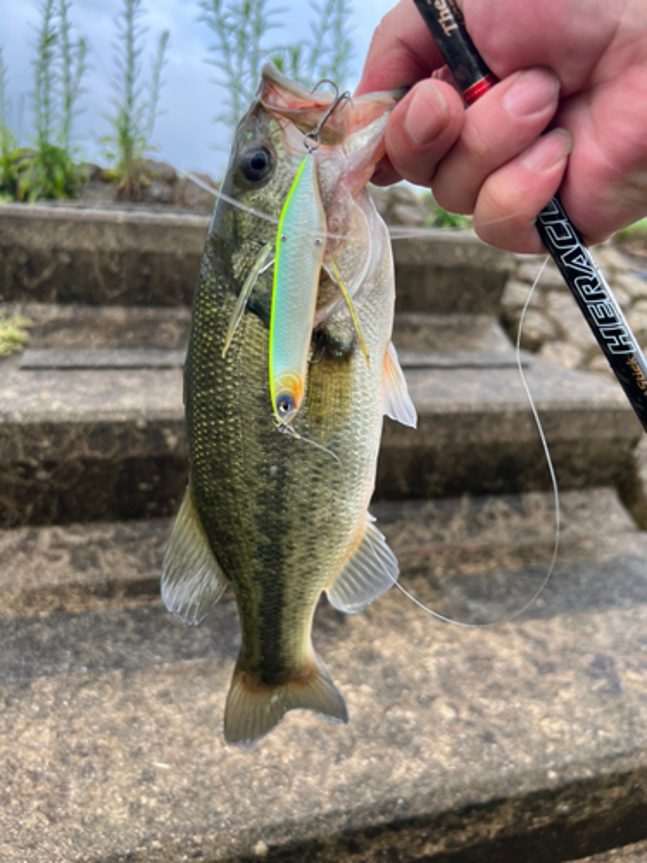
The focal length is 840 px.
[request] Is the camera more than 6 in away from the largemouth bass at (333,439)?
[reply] Yes.
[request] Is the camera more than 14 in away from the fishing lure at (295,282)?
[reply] No.
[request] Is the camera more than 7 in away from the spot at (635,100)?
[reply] Yes.
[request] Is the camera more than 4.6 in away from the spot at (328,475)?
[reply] Yes.
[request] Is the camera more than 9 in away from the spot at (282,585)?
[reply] Yes.
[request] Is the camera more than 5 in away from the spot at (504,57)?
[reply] Yes.
